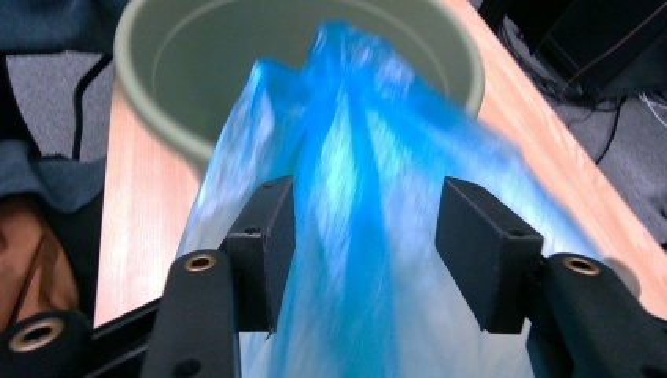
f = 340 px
(1) Depth-wise, the spot at (32, 123) or the spot at (562, 185): which comes first?
Solution: The spot at (562, 185)
(2) Depth-wise, the spot at (637, 77) or the spot at (463, 196): which comes first?
Solution: The spot at (463, 196)
(3) Depth-wise, the spot at (131, 211) or the spot at (634, 208): which comes first?
Solution: The spot at (131, 211)
